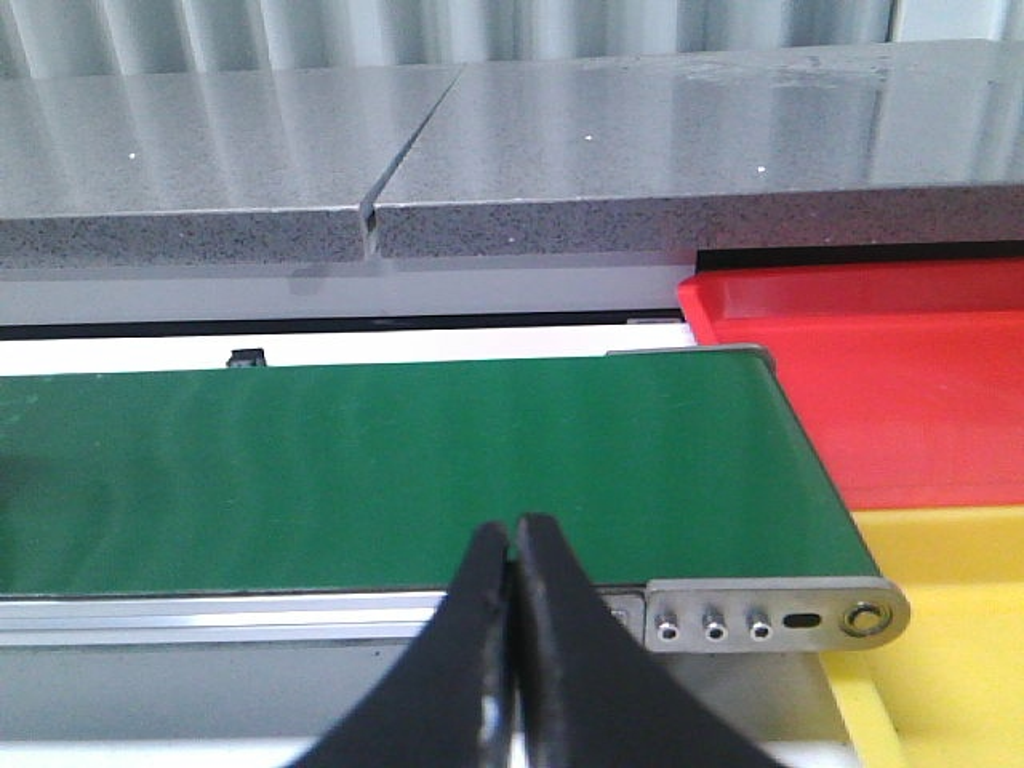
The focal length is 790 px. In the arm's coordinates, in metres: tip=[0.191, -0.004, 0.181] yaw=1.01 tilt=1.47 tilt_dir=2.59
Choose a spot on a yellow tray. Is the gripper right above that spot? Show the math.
Yellow tray: pixel (933, 700)
Going straight down, the gripper lands: below the picture
Offset right in the picture ~ 0.143 m
Offset up in the picture ~ 0.114 m
Picture right, in the arm's axes = (cos(yaw), sin(yaw)) = (cos(1.01), sin(1.01)) = (0.532, 0.847)
Picture up, in the arm's axes = (-sin(yaw), cos(yaw)) = (-0.847, 0.532)
Move = offset right * picture right + offset up * picture up = 0.143 * (0.532, 0.847) + 0.114 * (-0.847, 0.532) = (-0.020, 0.182) m
New position = tip + move = (0.191, -0.004) + (-0.020, 0.182) = (0.171, 0.178) m
Distance to move = sqrt((-0.020)**2 + 0.182**2) = 0.183 m
Lined up (within 0.02 m)? 0.183 >= 0.02, so no
